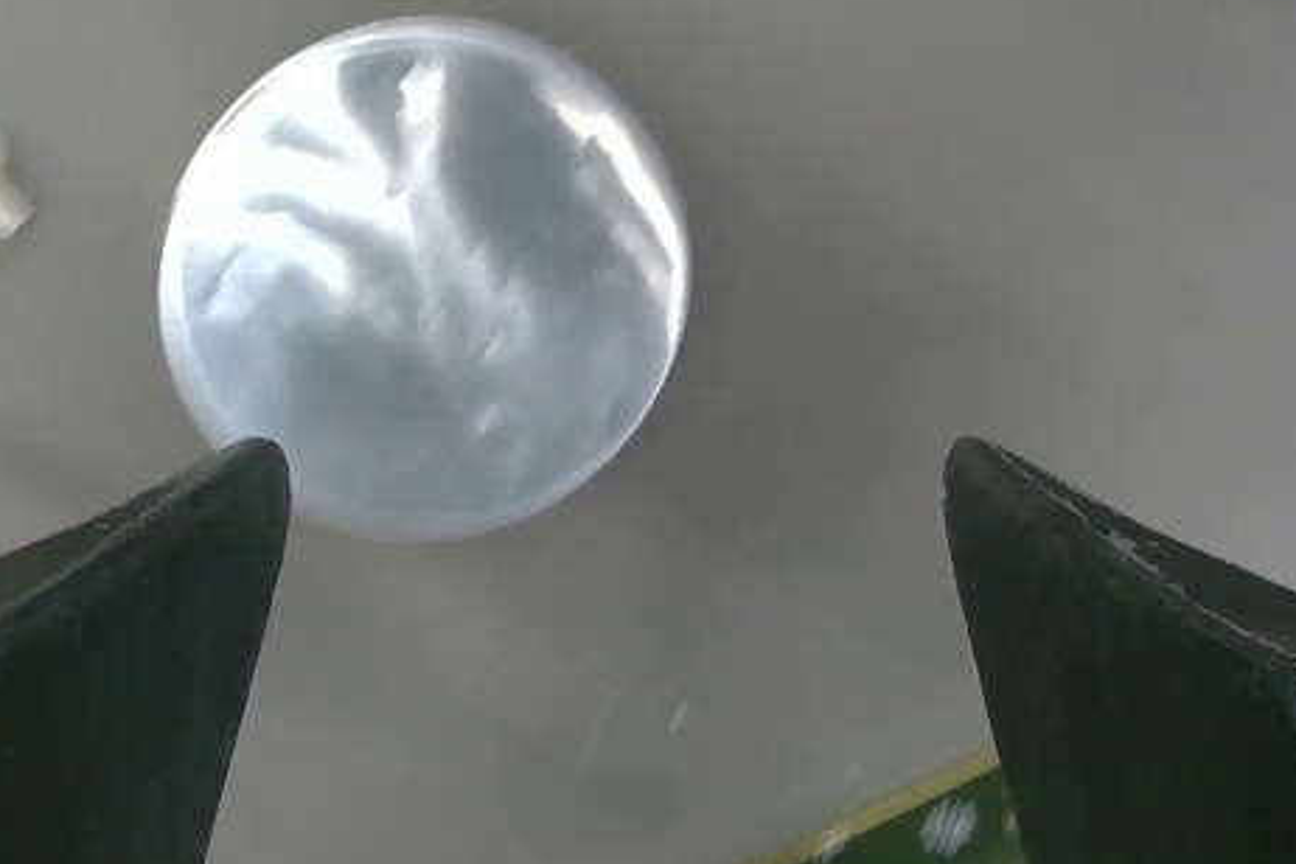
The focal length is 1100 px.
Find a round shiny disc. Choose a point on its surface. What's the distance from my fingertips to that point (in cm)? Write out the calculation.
Where the fingertips would meet: at (614, 473), depth: about 14.9 cm
Round shiny disc: at (422, 284), depth: about 19.0 cm
Ahead = object depth - fingertip depth = 19.0 - 14.9 = 4.1 cm
Right of the fingertips: about -3.4 cm
Down from the fingertips: about -2.7 cm
Straight-line distance = sqrt(ahead^2 + right^2 + down^2) = sqrt(4.1^2 + (-3.4)^2 + (-2.7)^2) = 6.0 cm
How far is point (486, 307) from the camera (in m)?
0.194
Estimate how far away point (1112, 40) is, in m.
0.209
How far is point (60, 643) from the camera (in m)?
0.090
